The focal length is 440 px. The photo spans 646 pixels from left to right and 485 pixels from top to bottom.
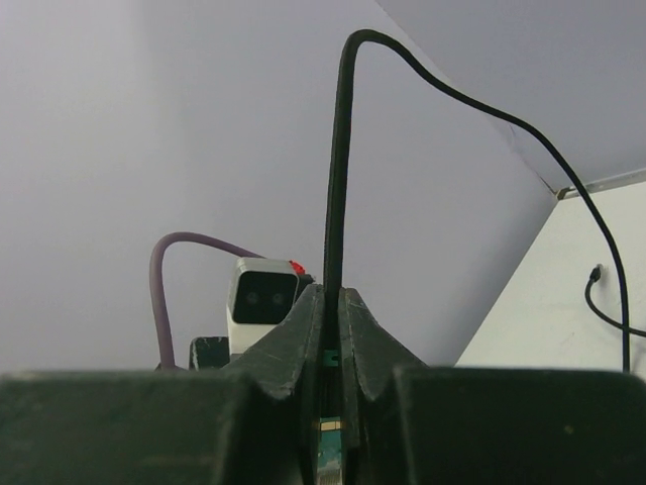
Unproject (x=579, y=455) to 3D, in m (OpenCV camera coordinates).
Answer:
(0.018, 0.015, 0.029)

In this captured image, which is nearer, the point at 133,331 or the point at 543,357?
the point at 543,357

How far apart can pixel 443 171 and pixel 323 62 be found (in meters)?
0.30

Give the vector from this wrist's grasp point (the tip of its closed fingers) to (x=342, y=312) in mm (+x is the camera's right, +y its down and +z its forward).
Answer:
(2, 1, -33)

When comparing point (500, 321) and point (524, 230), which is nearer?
point (500, 321)

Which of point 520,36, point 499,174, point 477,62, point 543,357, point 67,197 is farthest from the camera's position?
point 499,174

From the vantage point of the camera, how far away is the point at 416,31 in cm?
82.0

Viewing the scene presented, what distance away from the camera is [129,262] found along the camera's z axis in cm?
64.2

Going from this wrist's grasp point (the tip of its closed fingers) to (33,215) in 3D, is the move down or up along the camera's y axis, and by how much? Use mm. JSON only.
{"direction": "up", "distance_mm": 55}

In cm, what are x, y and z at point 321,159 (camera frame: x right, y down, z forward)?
(-0.2, -14.3, 75.3)

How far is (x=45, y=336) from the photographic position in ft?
1.97

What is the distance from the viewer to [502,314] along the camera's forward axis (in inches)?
28.82

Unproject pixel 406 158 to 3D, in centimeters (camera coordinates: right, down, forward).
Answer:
(15.4, -15.5, 80.3)

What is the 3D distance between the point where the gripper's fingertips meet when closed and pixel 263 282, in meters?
0.16

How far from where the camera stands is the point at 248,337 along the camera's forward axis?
0.29 meters

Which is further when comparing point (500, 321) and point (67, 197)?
point (500, 321)

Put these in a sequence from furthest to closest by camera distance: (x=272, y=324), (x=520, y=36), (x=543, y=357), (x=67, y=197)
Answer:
(x=520, y=36)
(x=67, y=197)
(x=543, y=357)
(x=272, y=324)

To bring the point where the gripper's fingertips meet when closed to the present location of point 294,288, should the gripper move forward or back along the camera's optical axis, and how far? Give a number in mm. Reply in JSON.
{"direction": "forward", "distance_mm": 160}

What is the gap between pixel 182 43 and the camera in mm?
700

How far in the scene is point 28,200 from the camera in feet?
2.00

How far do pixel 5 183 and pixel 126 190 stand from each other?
0.15 metres

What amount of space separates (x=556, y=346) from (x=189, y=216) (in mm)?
561

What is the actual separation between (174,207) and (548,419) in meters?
0.69

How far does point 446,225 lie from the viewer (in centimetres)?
81.4

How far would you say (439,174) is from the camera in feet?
2.69

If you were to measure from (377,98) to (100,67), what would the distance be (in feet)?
1.48

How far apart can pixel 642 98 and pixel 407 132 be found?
36.8 cm
